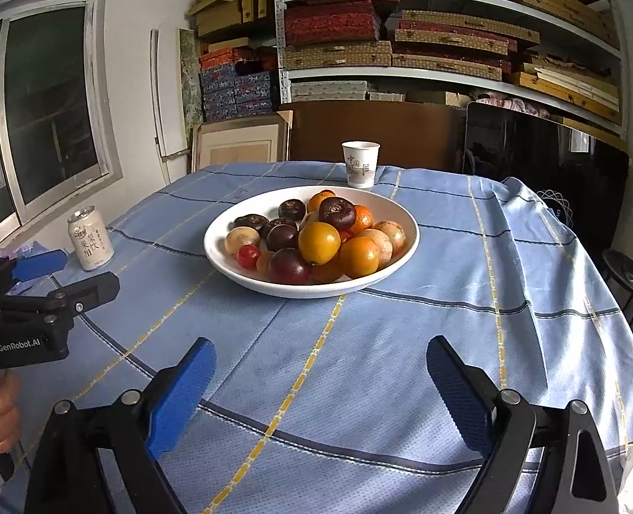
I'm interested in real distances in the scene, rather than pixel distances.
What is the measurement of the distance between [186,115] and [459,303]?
70.81 inches

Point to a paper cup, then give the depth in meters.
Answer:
(360,164), 0.505 meters

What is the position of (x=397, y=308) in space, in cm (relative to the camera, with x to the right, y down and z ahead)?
(7.7, 4.9, 25.4)

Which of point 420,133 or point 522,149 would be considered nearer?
point 522,149

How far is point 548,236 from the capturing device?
33.3cm

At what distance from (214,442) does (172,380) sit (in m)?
0.114

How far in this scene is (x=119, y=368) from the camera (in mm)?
197

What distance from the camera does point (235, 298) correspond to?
27.7cm

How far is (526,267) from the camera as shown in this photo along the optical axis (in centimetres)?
28.5

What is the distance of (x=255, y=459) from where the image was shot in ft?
0.465

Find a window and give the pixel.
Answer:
(49,104)

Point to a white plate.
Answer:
(406, 219)

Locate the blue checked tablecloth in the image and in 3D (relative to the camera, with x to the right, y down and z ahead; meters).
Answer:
(411, 339), at (0.081, 0.071, 0.221)

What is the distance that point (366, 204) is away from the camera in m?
0.409

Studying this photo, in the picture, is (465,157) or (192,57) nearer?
(465,157)

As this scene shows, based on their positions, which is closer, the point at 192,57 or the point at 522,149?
the point at 522,149

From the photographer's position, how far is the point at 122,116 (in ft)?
3.495

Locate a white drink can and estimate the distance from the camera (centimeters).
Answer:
(90,244), 32.0 centimeters

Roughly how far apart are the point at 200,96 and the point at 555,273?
77.08 inches

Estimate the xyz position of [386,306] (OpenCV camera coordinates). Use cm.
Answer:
(6.7, 4.7, 25.7)

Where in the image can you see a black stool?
(627, 280)

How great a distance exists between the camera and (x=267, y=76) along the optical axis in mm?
1327

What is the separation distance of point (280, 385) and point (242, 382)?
30 mm
